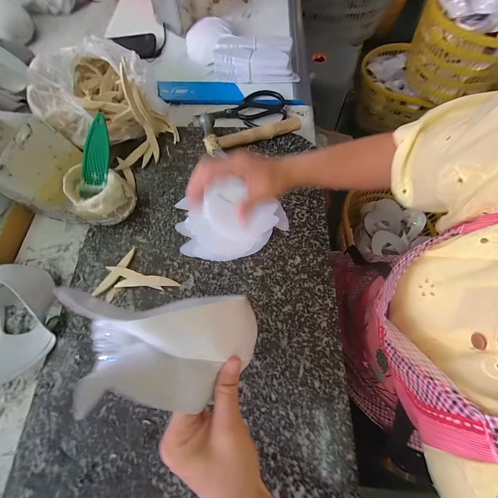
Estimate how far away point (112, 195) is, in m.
0.315
